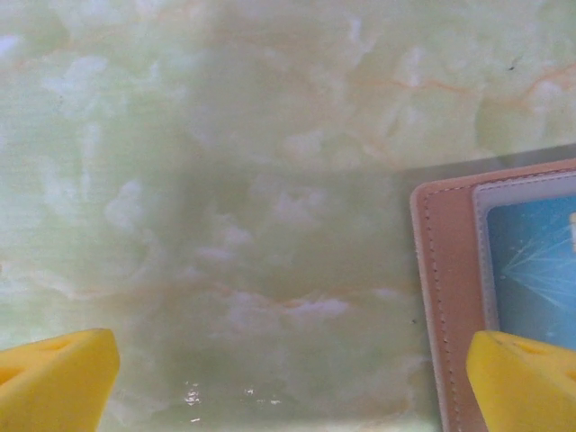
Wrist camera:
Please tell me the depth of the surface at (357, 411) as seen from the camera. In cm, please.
10.5

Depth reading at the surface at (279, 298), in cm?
10.4

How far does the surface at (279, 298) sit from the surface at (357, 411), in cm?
4.2

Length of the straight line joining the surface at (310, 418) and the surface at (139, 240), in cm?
7.3

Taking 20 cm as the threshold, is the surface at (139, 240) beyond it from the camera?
Nope.

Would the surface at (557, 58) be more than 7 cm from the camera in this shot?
Yep.

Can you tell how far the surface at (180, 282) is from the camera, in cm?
10.4

